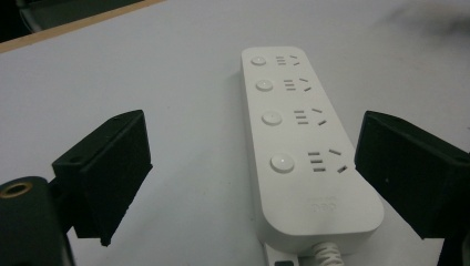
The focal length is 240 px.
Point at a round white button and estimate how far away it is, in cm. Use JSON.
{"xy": [281, 160], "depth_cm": 15.2}
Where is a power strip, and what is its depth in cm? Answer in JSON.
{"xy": [318, 206], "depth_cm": 13.0}
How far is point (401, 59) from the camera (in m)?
0.301
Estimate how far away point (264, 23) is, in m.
0.395
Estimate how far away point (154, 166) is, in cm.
18.9
